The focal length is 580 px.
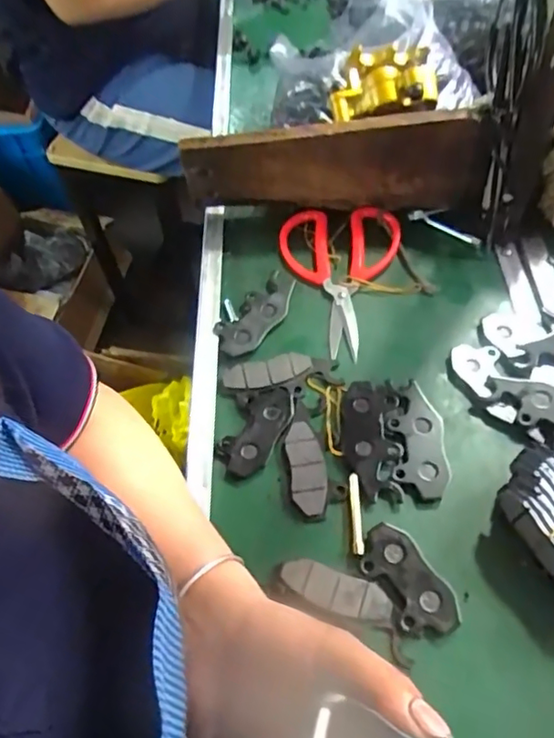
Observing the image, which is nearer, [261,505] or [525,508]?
[525,508]

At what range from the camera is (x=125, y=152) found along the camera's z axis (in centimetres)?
95.3

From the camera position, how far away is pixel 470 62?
614 mm

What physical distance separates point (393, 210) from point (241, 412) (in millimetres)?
253

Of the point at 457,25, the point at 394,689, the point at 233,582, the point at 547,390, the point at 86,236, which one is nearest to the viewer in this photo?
the point at 394,689

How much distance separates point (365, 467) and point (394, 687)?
200 mm

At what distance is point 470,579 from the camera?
0.38 m

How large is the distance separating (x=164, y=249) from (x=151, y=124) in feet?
2.34

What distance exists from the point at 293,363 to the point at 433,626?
0.21m

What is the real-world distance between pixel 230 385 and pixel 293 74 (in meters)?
0.36

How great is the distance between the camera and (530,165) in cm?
48.1

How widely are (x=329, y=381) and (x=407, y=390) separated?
0.202 feet

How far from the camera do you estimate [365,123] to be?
19.50 inches

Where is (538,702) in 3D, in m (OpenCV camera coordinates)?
(0.151, 0.192, 0.336)

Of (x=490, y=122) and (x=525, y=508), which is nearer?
(x=525, y=508)

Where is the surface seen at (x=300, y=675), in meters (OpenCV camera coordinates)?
(0.010, 0.128, 0.243)

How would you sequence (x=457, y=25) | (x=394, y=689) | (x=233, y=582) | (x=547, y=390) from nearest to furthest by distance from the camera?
1. (x=394, y=689)
2. (x=233, y=582)
3. (x=547, y=390)
4. (x=457, y=25)

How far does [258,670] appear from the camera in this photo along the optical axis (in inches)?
9.90

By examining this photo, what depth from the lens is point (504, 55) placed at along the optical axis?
0.47 meters

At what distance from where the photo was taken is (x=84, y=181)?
154.3 centimetres

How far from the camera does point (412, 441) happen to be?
431 mm

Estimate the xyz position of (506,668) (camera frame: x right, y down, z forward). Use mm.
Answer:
(137, 179, 348)

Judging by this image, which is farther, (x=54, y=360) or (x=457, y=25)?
(x=457, y=25)
